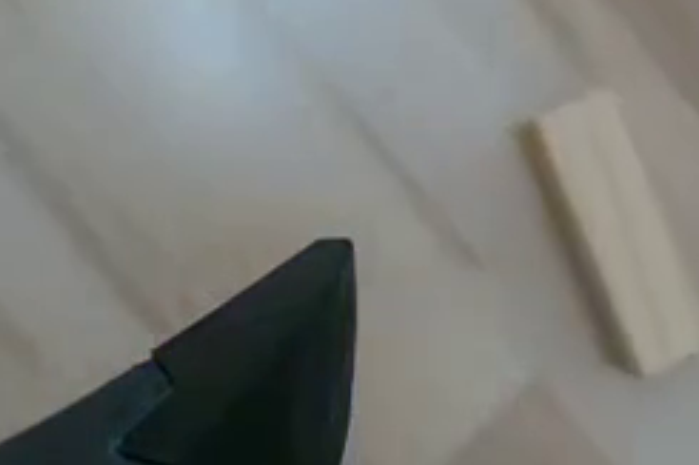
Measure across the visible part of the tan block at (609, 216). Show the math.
Physical span: about 7.6 cm
Opposite edges: (562, 105), (673, 365)
Span in the image = sqrt((673 - 562)^2 + (365 - 105)^2) = 283 px
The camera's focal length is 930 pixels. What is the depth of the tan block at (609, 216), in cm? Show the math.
Distance from the camera = focal length * physical span / span in the image = 930 * 7.6 / 283 = 25.0 cm
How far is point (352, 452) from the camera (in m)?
0.24
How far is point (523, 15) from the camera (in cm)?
26.4
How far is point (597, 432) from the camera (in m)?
0.25
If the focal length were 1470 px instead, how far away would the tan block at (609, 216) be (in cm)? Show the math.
Distance from the camera = focal length * physical span / span in the image = 1470 * 7.6 / 283 = 39.5 cm
